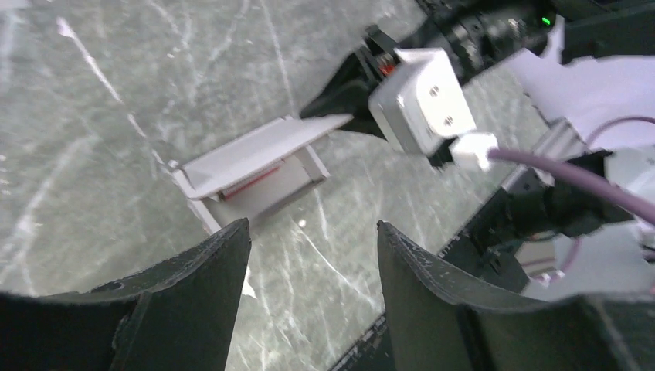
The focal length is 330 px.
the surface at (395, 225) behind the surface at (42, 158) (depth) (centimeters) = 13.1
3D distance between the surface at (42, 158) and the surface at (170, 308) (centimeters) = 29.7
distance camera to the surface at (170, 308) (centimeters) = 7.3
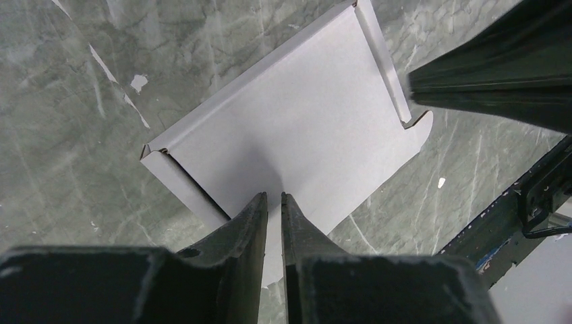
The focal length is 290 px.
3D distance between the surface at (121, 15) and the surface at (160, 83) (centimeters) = 3.2
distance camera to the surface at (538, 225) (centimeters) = 34.0
